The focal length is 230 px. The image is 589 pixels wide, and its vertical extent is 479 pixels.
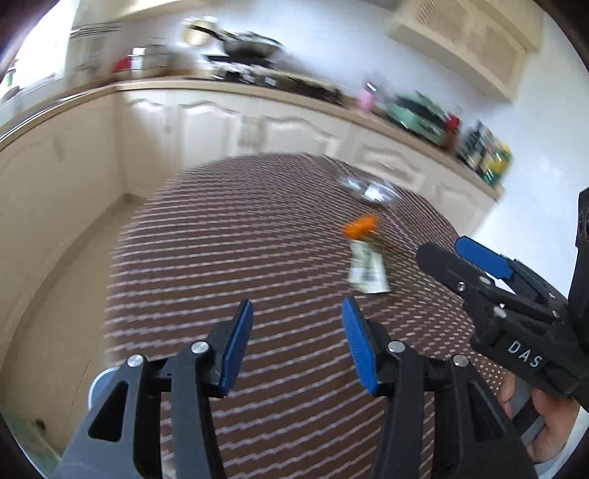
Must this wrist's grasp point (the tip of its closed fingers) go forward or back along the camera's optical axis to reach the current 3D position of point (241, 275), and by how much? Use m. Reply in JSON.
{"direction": "forward", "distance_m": 0.073}

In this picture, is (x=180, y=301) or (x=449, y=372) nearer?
(x=449, y=372)

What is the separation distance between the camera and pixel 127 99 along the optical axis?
73.2cm

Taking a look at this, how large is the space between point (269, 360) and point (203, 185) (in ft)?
0.809

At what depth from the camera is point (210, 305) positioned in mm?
172

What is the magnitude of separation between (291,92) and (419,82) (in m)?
0.858

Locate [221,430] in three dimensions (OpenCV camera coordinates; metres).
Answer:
(-0.048, 0.119, 0.105)

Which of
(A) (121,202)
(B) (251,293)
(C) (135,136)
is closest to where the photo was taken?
(B) (251,293)

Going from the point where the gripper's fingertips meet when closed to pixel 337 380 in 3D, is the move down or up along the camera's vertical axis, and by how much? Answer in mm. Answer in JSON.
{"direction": "down", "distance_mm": 68}

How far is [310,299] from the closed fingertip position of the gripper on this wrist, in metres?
0.074

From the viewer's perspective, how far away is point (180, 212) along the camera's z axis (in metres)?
0.242

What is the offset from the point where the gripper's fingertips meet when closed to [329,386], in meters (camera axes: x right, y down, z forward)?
(0.025, 0.070, 0.016)

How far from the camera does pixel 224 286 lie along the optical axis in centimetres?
19.0

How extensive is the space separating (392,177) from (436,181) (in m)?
0.211

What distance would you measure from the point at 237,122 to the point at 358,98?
30.33 inches

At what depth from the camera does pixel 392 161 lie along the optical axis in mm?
824

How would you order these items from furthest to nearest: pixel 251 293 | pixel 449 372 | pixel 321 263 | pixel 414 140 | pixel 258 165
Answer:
1. pixel 414 140
2. pixel 258 165
3. pixel 321 263
4. pixel 251 293
5. pixel 449 372

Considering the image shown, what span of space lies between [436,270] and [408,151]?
855 millimetres

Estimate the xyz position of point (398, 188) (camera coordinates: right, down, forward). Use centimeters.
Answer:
(23.0, -13.2, 46.3)

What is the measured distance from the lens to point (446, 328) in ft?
0.697

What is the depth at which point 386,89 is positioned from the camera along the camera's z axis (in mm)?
1032

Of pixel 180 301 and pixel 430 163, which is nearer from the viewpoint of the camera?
pixel 180 301

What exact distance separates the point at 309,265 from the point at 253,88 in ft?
2.642

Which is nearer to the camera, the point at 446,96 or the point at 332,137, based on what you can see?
the point at 332,137

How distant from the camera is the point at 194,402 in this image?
4.9 centimetres

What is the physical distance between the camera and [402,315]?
0.697ft

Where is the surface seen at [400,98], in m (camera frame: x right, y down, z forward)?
(0.526, -0.748, 0.883)
